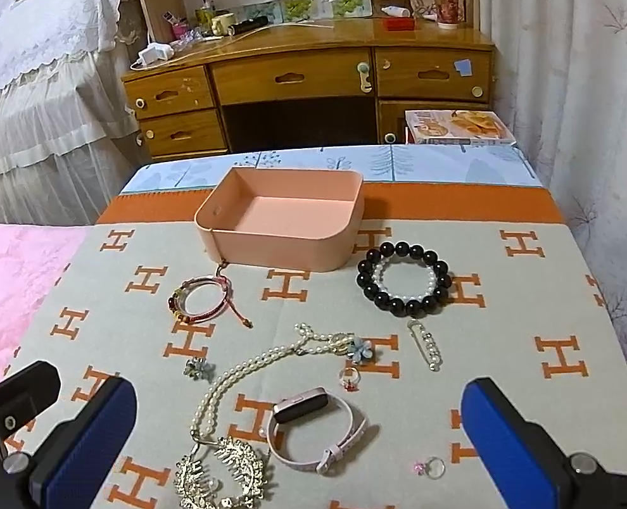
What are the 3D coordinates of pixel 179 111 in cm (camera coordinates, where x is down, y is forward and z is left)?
(-48.4, 118.5, 44.4)

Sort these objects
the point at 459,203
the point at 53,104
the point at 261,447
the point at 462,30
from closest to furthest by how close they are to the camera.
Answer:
the point at 261,447, the point at 459,203, the point at 462,30, the point at 53,104

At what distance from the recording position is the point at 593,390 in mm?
255

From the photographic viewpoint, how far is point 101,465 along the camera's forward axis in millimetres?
79

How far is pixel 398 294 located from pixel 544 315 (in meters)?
0.148

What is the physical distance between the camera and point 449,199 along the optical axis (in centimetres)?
46.7

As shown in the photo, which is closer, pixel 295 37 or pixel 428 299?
pixel 428 299

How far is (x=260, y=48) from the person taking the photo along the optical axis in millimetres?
1015

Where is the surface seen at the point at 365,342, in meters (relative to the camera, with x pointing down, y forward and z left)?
(0.076, 0.326, -0.045)

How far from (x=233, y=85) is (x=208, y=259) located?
2.808 ft

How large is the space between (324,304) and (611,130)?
20.24 inches

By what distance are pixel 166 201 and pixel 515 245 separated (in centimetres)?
48.3

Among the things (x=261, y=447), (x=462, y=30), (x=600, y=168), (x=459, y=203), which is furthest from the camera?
(x=462, y=30)

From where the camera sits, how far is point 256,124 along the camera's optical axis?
1.372m

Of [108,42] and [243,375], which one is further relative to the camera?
[108,42]

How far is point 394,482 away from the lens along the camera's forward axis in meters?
0.238

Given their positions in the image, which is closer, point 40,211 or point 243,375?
point 243,375

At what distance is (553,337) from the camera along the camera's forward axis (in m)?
0.302

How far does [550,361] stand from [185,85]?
121.1 centimetres

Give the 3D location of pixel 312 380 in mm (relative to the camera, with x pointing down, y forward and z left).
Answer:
(104, 310, 0)

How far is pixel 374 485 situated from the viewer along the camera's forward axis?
0.238 metres

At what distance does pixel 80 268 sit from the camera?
1.531ft

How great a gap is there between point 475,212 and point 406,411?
0.271 m
